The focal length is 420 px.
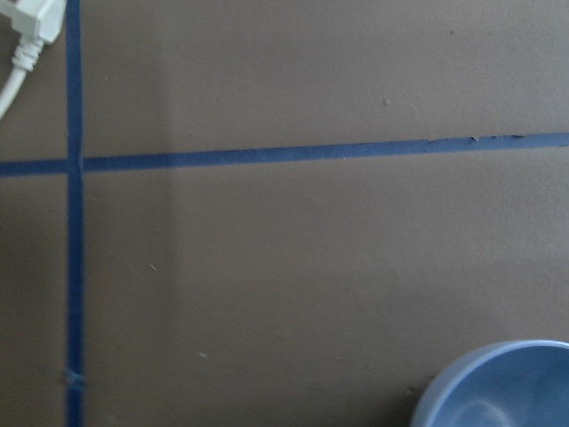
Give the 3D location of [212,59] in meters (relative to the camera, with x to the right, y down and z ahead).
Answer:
(-0.048, -0.103, 0.282)

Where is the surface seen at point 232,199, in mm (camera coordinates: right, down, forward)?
(-34, -9, 271)

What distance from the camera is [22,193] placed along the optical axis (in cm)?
26.3

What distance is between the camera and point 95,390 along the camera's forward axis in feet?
0.826

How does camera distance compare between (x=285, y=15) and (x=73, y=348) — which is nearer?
(x=73, y=348)

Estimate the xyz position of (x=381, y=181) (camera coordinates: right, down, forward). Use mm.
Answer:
(65, -21, 279)

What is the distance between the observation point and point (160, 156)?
272mm

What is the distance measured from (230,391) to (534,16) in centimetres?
33.3

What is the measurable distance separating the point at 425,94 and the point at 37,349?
0.978 feet

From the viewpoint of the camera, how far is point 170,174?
27.1 cm

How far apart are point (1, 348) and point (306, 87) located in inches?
9.87

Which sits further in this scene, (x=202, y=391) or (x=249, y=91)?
(x=249, y=91)

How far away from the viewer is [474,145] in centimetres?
28.6

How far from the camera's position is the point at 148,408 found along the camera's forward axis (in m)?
0.252

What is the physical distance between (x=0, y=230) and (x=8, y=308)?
49 millimetres

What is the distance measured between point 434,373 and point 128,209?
0.723 feet

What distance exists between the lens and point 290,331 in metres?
0.264

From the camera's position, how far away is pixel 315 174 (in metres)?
0.277

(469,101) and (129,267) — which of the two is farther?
(469,101)

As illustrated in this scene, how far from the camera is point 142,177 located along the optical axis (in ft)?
0.883

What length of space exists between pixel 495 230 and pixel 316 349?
0.471 feet
